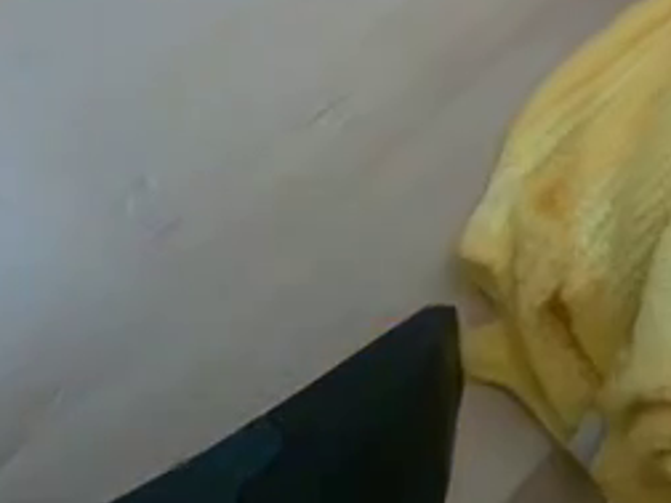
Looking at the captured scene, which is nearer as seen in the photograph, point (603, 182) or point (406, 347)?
point (406, 347)

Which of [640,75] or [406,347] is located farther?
[640,75]

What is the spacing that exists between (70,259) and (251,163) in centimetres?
2.3

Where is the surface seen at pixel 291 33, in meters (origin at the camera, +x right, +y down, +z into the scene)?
(-0.005, -0.029, 0.116)

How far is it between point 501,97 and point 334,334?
0.137 ft

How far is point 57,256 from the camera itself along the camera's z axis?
0.340 ft

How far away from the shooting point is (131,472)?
0.099 metres

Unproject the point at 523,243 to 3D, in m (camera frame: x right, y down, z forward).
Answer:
(0.025, -0.001, 0.115)

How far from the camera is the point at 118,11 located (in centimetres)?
11.1

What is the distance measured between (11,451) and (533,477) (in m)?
0.059

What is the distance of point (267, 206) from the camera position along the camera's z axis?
110mm

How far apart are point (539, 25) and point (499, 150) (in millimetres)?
22

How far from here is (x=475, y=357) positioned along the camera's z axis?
112mm

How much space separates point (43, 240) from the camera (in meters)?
0.104

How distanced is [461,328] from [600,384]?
0.020 m

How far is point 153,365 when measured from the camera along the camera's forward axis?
10.2 cm

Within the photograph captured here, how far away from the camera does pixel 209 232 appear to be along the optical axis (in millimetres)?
107

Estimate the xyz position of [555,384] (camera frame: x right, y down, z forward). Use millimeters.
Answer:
(29, 18, 111)

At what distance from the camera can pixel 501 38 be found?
12.3 cm
